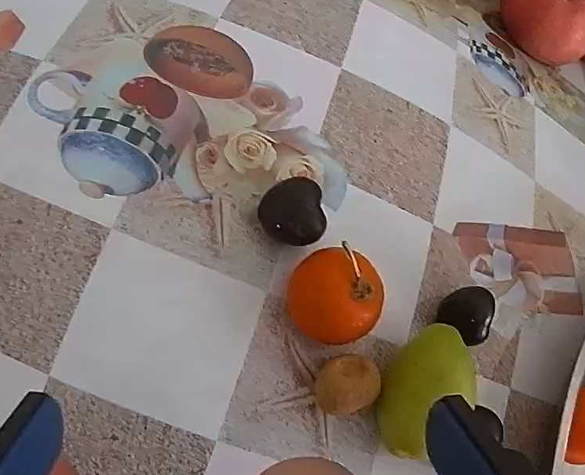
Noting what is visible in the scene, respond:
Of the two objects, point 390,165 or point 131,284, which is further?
point 390,165

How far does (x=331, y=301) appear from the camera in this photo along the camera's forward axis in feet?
0.550

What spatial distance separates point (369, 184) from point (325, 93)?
5.0 cm

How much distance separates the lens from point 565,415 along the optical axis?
0.183 metres

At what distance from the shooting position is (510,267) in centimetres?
23.6

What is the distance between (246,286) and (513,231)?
0.152 m

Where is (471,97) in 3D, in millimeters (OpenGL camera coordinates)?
(107, 83, -264)

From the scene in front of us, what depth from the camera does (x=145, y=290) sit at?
176mm

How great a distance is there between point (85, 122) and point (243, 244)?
0.280ft

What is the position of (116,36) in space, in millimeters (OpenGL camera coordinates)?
(-82, 97, -206)

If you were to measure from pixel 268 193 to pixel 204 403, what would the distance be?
0.084m

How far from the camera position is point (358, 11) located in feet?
0.841

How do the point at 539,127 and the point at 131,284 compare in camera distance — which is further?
the point at 539,127

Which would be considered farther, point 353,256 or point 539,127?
point 539,127

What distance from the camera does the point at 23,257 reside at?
16.3 centimetres

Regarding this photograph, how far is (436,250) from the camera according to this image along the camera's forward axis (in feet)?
0.733

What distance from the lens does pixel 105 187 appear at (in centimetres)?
18.3
